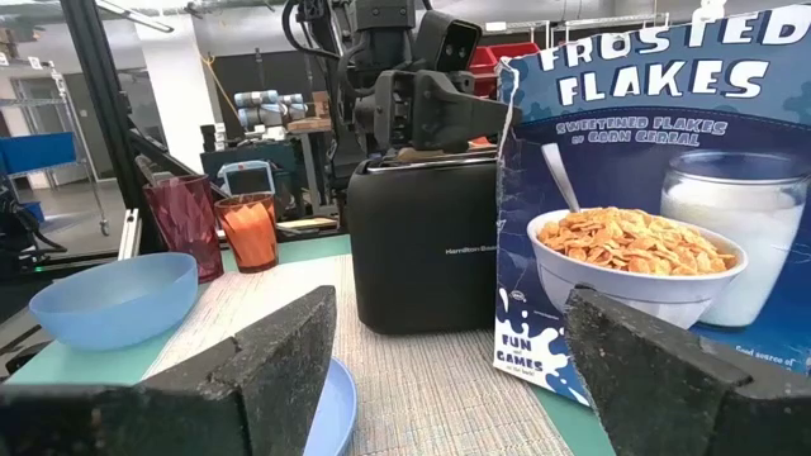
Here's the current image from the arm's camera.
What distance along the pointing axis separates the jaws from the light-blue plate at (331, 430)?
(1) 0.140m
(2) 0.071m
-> (1)
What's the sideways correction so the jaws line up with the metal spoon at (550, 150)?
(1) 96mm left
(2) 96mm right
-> (2)
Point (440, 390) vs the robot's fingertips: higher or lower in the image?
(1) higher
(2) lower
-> (2)
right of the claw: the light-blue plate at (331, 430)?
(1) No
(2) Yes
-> (1)
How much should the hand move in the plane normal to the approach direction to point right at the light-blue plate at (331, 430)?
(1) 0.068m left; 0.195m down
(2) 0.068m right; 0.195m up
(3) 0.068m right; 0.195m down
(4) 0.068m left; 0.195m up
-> (1)
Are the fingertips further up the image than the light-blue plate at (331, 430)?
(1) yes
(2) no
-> (1)
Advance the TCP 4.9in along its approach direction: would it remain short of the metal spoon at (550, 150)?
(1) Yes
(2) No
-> (1)
